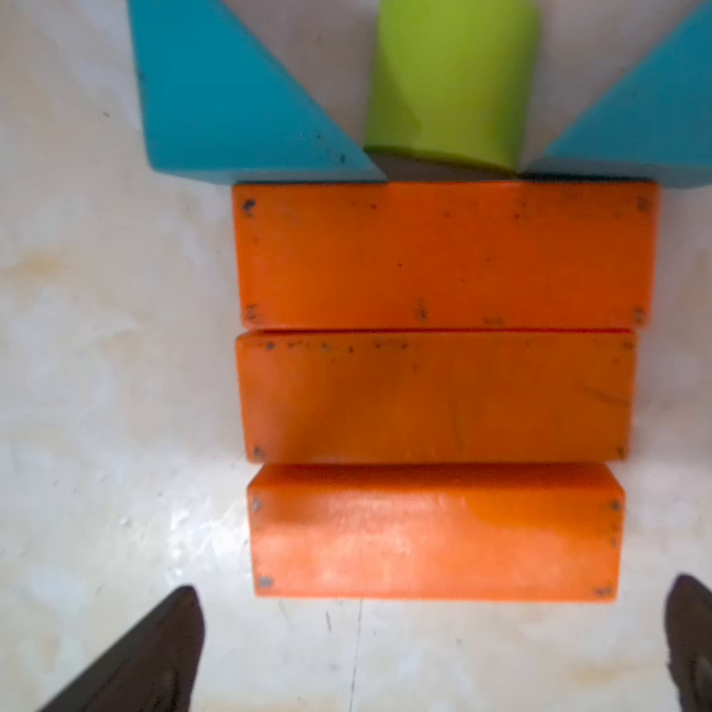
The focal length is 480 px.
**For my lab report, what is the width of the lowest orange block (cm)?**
3.0

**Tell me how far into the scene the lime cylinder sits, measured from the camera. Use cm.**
9.4

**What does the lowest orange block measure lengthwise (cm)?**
8.7

